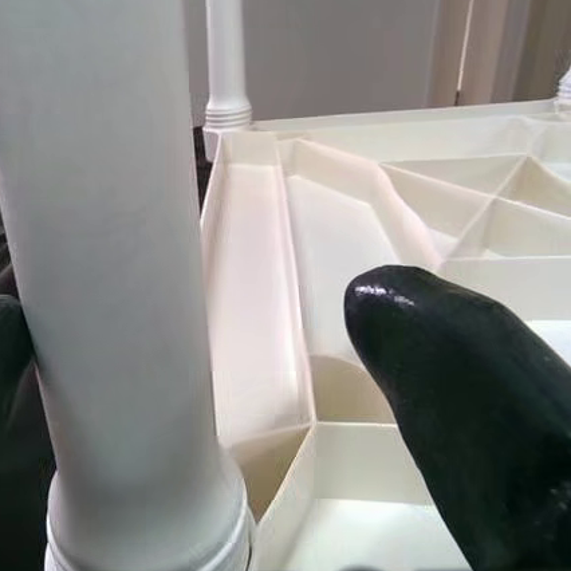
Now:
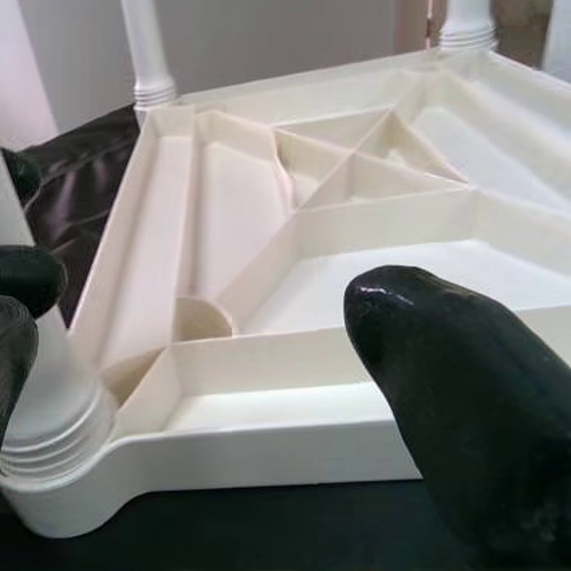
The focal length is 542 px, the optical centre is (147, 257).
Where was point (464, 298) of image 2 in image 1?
on the gripper
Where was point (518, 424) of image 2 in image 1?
on the gripper
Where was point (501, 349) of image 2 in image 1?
on the gripper
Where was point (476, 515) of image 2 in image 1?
on the gripper
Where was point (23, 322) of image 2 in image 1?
on the gripper
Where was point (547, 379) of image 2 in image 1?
on the gripper
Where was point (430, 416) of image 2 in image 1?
on the gripper
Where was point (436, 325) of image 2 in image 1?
on the gripper
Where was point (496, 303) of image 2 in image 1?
on the gripper
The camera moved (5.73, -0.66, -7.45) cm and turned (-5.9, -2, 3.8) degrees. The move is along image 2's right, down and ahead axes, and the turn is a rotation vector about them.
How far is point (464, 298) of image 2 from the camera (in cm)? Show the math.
Same point in image 1: it moves with the camera, so can't triangulate
Depth by eye ≈ 8.0 cm
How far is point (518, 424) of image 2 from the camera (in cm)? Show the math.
Same point in image 1: it moves with the camera, so can't triangulate
Depth by eye ≈ 6.2 cm
